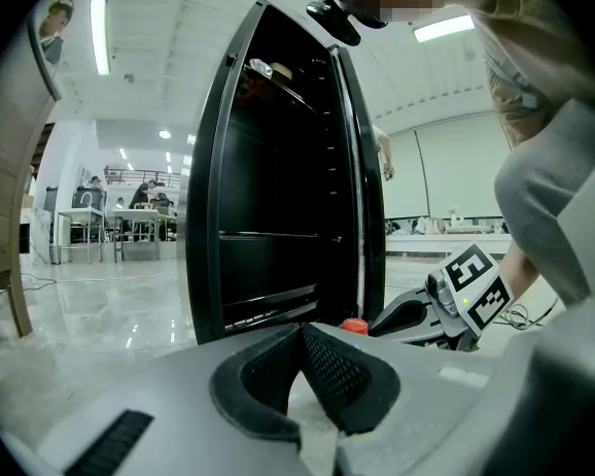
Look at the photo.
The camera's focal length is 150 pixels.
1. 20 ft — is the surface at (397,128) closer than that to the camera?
Yep.
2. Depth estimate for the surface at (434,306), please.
About 0.5 ft.
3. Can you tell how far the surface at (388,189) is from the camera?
About 10.2 ft.
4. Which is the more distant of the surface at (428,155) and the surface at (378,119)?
The surface at (378,119).
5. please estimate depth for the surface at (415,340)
About 0.4 ft.
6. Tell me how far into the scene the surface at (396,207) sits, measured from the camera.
About 9.9 ft.
